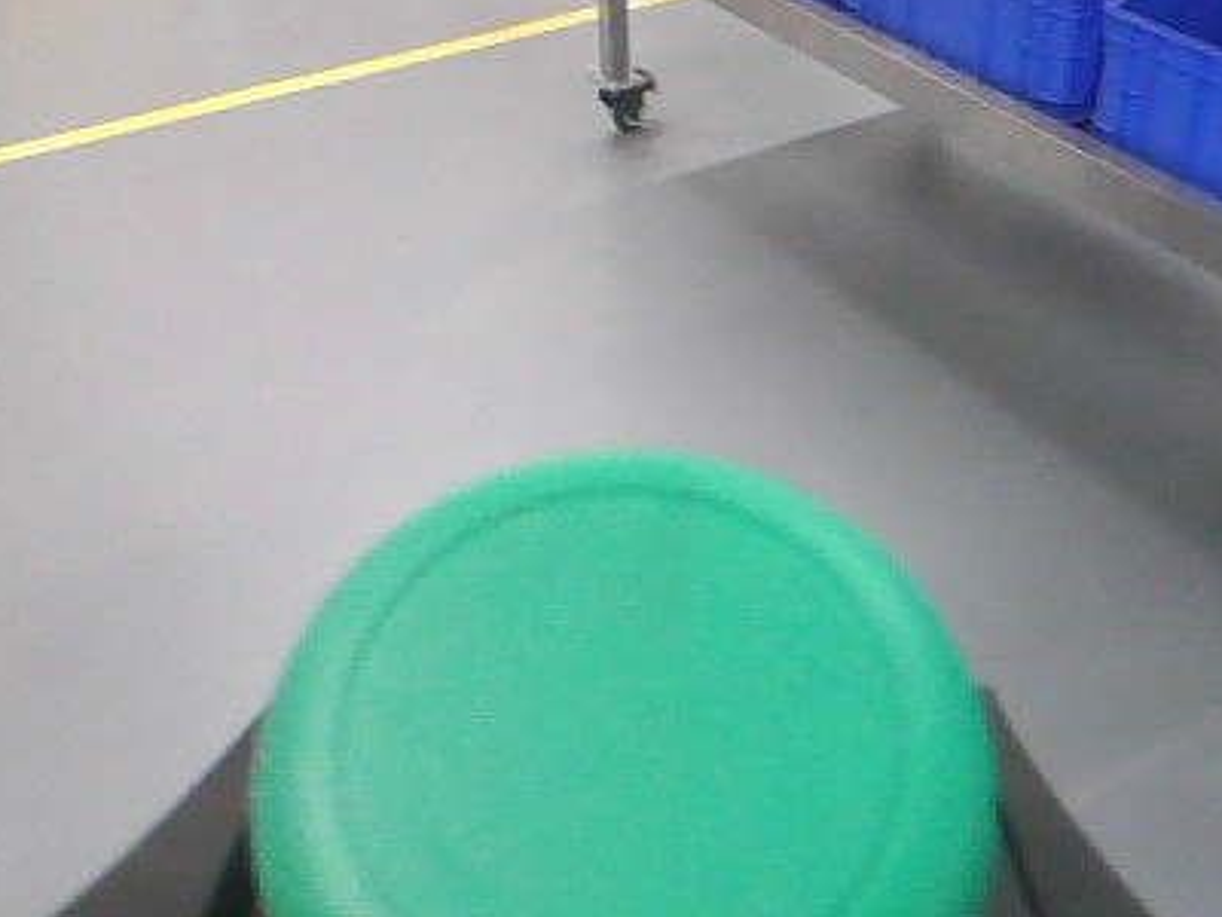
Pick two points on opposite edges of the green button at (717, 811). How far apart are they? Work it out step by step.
Physical size ≈ 3.8 cm
Edge pixels: (252, 811), (994, 811)
Size in pixels = 994 - 252 = 742 px
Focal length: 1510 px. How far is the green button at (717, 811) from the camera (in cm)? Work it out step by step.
Depth = focal length × physical size / size in pixels = 1510 × 3.8 / 742 = 7.7 cm
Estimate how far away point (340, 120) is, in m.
2.639
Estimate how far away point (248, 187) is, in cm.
243.1
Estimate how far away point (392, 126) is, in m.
2.611
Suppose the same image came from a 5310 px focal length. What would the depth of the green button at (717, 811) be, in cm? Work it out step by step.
Depth = focal length × physical size / size in pixels = 5310 × 3.8 / 742 = 27.2 cm
